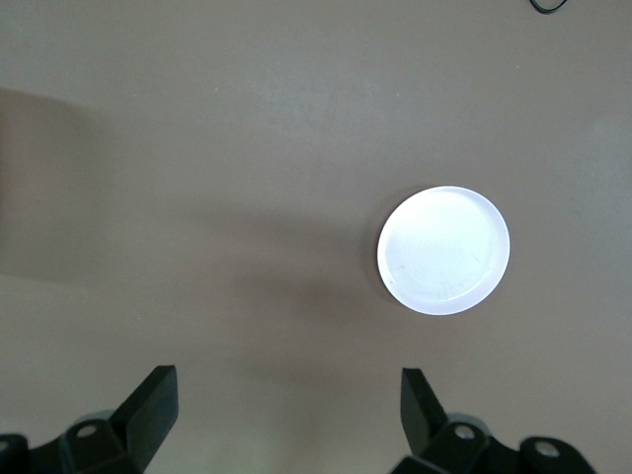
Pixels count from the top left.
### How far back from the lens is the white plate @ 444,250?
Depth: 0.547 metres.

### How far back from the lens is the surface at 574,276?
Depth: 0.560 metres.

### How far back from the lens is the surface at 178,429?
Depth: 0.610 metres.

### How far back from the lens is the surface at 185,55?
Depth: 0.498 metres.

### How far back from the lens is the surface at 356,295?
Depth: 0.565 metres.

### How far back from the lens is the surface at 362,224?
Depth: 0.544 metres.

